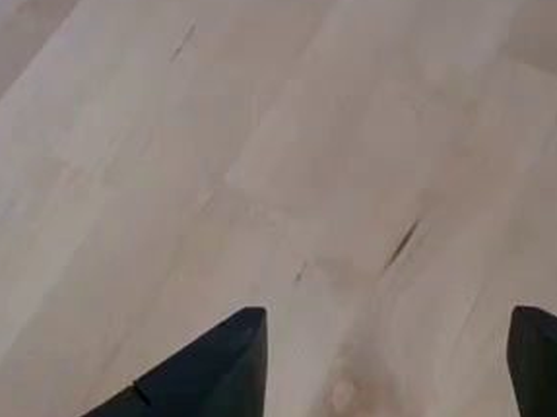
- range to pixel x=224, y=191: 32.8 cm
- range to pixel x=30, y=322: 31.3 cm
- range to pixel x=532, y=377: 8.9 cm
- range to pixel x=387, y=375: 27.9 cm
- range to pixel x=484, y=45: 34.3 cm
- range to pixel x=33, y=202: 34.0 cm
